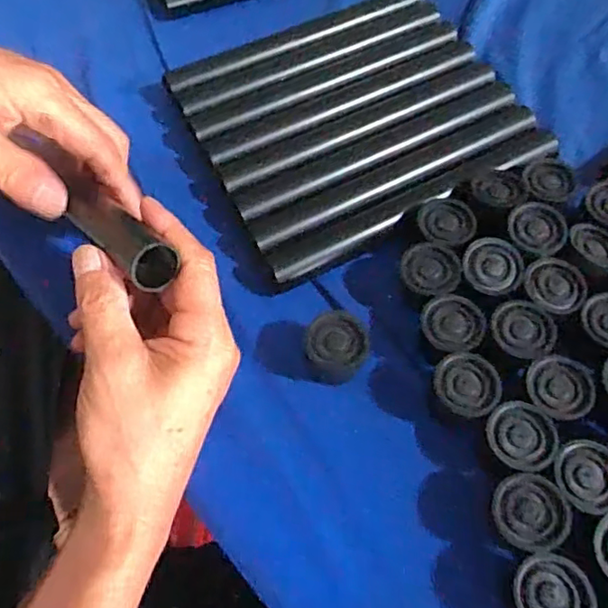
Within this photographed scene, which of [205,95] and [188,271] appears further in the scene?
[205,95]

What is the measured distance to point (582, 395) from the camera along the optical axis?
1.006 ft

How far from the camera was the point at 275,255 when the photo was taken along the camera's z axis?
35.9 centimetres

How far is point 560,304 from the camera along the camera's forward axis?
331 millimetres

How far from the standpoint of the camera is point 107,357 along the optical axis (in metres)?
0.262

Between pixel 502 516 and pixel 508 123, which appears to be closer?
pixel 502 516

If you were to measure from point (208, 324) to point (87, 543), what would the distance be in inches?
4.37

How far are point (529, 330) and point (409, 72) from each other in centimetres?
22.3

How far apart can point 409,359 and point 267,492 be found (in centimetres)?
11.5

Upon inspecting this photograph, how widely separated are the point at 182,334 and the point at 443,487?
0.161 metres

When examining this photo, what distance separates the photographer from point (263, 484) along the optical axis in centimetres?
34.5

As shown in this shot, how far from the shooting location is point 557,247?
346 mm

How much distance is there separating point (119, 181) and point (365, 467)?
21.1 centimetres

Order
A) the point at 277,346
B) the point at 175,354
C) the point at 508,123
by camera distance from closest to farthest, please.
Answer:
the point at 175,354 → the point at 277,346 → the point at 508,123

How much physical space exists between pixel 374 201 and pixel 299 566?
0.228m

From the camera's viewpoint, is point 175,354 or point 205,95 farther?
point 205,95

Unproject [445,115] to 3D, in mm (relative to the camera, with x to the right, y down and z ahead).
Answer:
(101, -136, 419)

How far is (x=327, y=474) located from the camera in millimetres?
333

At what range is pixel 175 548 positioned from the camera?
1.603 feet

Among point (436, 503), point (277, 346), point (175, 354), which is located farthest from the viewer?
point (277, 346)

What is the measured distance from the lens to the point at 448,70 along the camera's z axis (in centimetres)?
43.8

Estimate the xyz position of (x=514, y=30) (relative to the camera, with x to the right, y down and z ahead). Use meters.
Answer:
(0.171, -0.223, 0.475)

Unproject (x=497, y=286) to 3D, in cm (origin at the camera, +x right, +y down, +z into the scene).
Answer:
(11.2, -1.0, 33.8)
